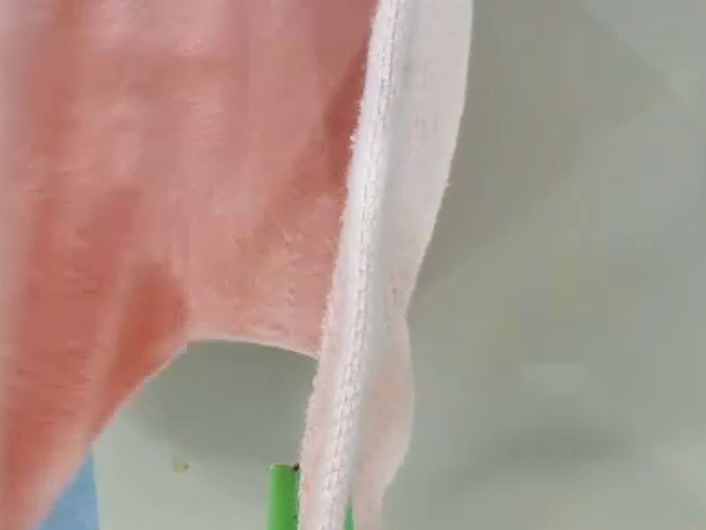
Measure how far the surface at (547, 516) and the surface at (195, 385) are from each other.
A: 336 millimeters
B: 492 millimeters

A

How far does the surface at (616, 187) lie from the point of view of this shot?
A: 481 millimeters
B: 320 millimeters
C: 724 millimeters

A

depth of the surface at (195, 385)
A: 121 millimeters
B: 580 millimeters
C: 1271 millimeters
D: 264 millimeters

B

camera to the surface at (202, 523) distance pls
A: 318 millimeters
B: 169 millimeters
C: 598 millimeters
D: 1125 millimeters

C

Compute the depth of the surface at (568, 24) in camera coordinates.
A: 474 millimeters
B: 721 millimeters
C: 204 millimeters
D: 311 millimeters

A

How far off is the surface at (305, 178) from whoever took this picture?
A: 821 millimeters
B: 1320 millimeters
C: 510 millimeters

C

How far back from the lens is the surface at (616, 485)?
A: 506 millimeters
B: 849 millimeters
C: 301 millimeters
D: 1425 millimeters

A

